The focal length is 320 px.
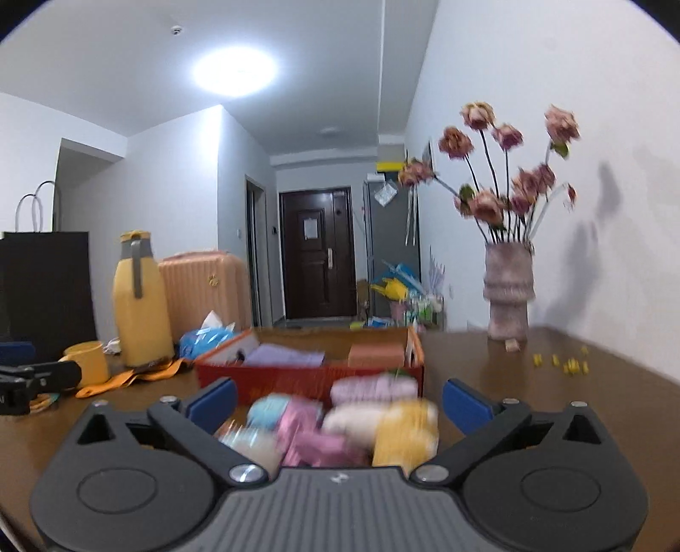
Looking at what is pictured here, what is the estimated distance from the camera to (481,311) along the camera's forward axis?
4.760 ft

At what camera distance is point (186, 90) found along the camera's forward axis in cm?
221.4

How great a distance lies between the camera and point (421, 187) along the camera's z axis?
9.199 ft

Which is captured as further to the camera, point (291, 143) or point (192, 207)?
point (291, 143)

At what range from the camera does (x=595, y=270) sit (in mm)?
569

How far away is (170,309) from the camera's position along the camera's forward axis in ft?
2.428

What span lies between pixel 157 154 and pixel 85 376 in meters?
3.291

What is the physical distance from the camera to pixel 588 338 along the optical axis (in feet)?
1.996

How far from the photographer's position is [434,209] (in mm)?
2353

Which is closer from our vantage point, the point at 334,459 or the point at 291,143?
the point at 334,459

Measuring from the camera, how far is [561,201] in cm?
67.8

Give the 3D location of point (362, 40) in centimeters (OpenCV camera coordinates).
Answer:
(16.1, -208.6, 182.1)

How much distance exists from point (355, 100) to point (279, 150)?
179.2 cm

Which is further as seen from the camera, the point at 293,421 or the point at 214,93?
the point at 214,93

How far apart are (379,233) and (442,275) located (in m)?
1.126

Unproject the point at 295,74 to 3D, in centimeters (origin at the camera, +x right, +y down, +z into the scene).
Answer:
(-42.2, -212.7, 229.9)

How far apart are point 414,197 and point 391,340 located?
9.308 feet

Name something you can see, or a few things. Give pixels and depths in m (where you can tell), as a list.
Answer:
- bench [553,408]
- red box [310,376]: 0.400 m
- blurred soft rolls [340,423]: 0.297 m
